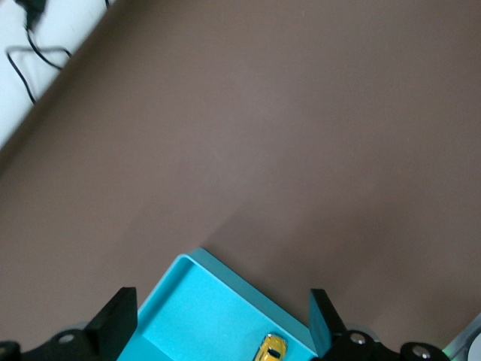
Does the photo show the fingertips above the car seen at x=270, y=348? yes
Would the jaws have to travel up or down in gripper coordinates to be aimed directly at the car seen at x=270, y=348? down
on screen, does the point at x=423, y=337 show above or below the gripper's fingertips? below
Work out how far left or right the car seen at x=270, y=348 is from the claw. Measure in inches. right 2.3
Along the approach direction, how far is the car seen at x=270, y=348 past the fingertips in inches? 13.1
